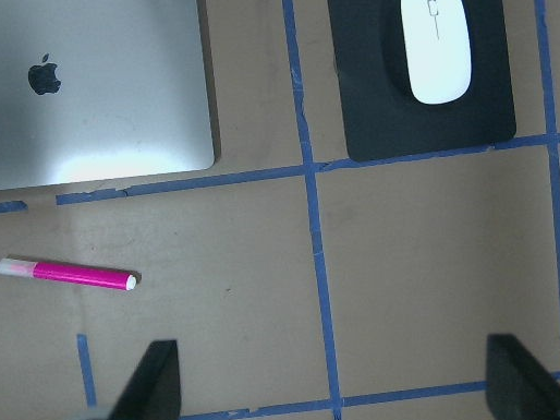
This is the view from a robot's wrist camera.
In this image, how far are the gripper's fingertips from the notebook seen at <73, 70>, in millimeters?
421 millimeters
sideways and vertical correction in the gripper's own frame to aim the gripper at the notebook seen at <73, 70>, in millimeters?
left: 222 millimeters and up: 112 millimeters
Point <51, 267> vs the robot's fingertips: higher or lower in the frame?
higher
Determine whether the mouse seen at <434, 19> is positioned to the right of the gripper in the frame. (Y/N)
Y
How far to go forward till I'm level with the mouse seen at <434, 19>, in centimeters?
32.2 centimeters
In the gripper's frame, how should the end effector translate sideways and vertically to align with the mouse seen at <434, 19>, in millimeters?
right: 117 millimeters and up: 157 millimeters
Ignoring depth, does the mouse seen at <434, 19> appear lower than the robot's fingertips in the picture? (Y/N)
N
